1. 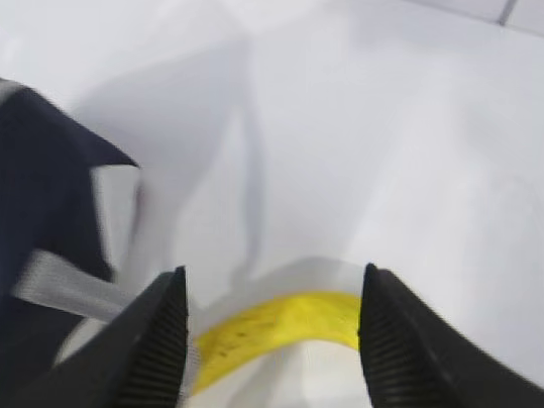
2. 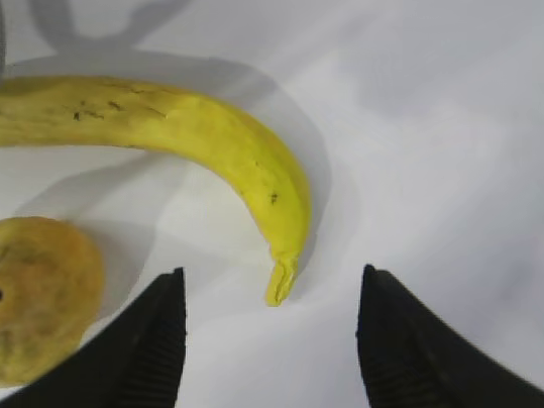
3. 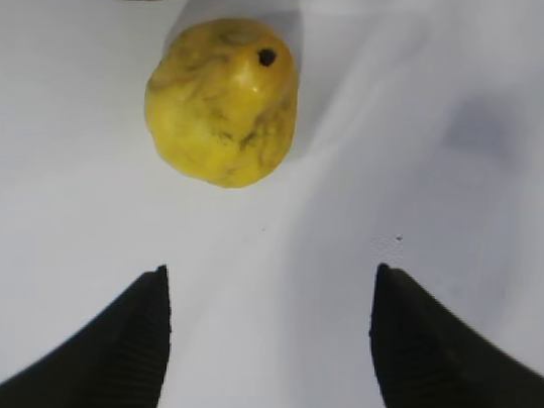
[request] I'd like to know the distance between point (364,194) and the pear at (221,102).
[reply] ~12.0 centimeters
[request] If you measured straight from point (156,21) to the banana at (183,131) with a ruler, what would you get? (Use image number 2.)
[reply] ~7.3 centimeters
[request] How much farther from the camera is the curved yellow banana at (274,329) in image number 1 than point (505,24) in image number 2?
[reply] 8.7 centimeters
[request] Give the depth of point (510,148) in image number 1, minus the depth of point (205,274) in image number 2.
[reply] 12.0 centimeters
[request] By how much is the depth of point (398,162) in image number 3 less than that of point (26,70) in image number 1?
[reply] 27.8 centimeters
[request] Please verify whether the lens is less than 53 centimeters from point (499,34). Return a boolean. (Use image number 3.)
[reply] true
